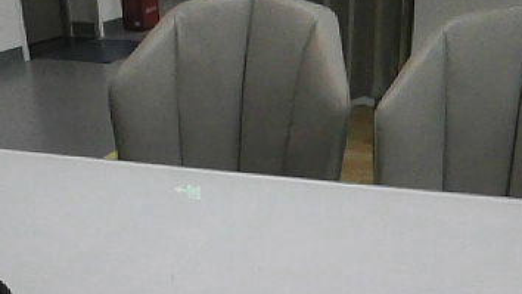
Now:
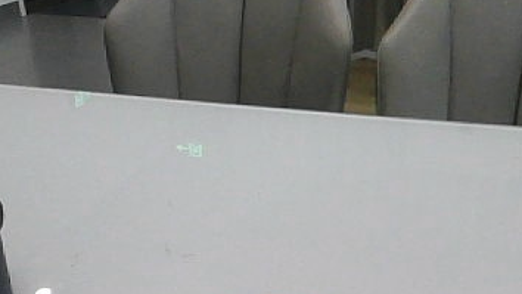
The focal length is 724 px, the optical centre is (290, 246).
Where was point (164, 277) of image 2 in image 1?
out of view
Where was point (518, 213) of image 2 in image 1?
[511, 291]
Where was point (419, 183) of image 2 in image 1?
[415, 259]
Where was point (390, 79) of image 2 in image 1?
[386, 143]
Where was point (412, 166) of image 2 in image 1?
[407, 239]
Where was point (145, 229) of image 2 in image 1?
out of view
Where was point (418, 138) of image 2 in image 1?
[413, 209]
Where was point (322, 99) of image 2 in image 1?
[320, 163]
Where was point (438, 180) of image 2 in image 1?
[433, 255]
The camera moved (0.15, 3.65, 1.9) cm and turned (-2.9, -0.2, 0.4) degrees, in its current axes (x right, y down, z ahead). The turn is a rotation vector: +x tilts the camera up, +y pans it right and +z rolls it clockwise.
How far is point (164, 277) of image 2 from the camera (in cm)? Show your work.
Match in image 1: out of view, so can't triangulate
Depth by eye ≈ 56.8 cm
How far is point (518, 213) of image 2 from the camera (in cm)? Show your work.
Match in image 1: (511, 291)
Lens distortion: small
Without the rotation = (511, 291) rotated by (2.9, 0.2, -0.4) degrees = (514, 253)
Parallax in y = 253 − 213 = 40 px
Pixels from centre = 253 − 246 = 7 px
Depth = (focal length × move down − pixels from centre × move ahead) / parallax = (724 × 3.65 − 7 × 1.9) / 40 = (2642.6 − 13.3) / 40 = 2629.3 / 40 = 65.7 cm
